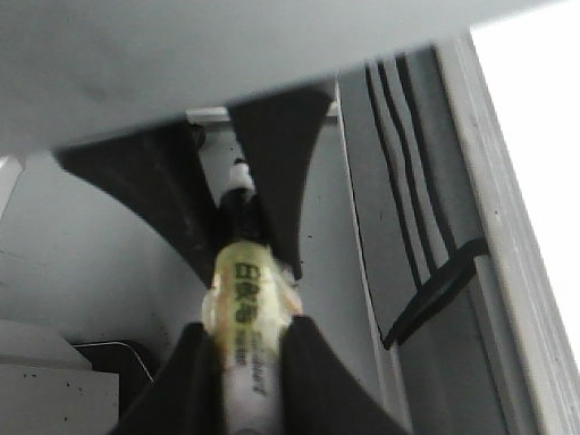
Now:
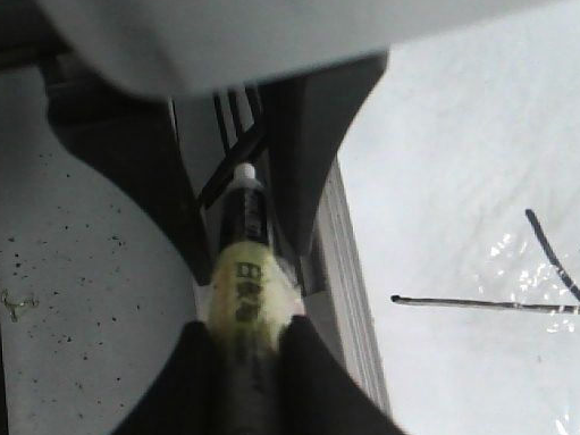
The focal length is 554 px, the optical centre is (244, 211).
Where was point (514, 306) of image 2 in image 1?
out of view
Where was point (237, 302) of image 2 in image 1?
moved
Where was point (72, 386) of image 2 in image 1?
out of view
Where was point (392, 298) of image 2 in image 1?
out of view
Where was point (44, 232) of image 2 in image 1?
hidden
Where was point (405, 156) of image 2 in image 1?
out of view
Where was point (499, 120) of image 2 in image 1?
out of view
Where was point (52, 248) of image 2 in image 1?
hidden
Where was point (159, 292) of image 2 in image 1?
hidden
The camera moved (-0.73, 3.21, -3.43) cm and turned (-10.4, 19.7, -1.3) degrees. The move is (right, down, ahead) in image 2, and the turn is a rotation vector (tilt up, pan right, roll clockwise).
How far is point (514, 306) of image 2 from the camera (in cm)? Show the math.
In image 1: out of view, so can't triangulate
Depth by eye ≈ 24.4 cm
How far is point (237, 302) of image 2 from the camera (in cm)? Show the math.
In image 1: it moved, so can't triangulate
Depth by eye ≈ 12.1 cm
